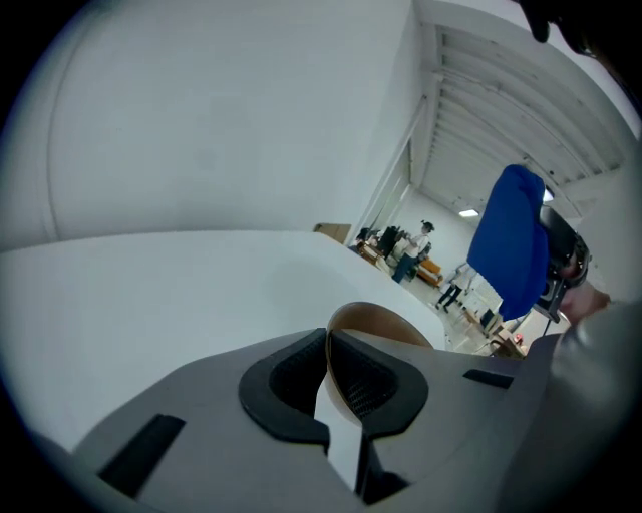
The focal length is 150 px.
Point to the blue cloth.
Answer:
(511, 244)

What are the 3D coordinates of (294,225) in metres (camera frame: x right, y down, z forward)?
(-0.159, -0.156, 0.778)

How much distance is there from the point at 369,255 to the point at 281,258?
6.080ft

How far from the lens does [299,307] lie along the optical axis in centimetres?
26.9

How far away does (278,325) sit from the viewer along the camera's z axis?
21.7 centimetres

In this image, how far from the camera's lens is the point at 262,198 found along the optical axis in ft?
1.706

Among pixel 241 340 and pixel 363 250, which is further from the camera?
pixel 363 250

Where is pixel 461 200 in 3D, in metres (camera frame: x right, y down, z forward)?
(3.965, -1.586, 3.346)

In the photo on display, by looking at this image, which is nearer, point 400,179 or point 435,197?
point 400,179

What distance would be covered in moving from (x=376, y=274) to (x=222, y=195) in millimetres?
583

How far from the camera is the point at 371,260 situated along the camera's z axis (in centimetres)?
209.2

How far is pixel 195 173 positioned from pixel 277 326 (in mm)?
416

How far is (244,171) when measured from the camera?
39.9cm

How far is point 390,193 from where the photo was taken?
9.872 feet

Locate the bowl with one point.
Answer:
[376, 323]

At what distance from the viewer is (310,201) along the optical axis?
30.27 inches

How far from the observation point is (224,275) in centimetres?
25.1

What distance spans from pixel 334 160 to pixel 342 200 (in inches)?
14.34

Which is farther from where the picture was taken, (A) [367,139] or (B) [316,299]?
(A) [367,139]
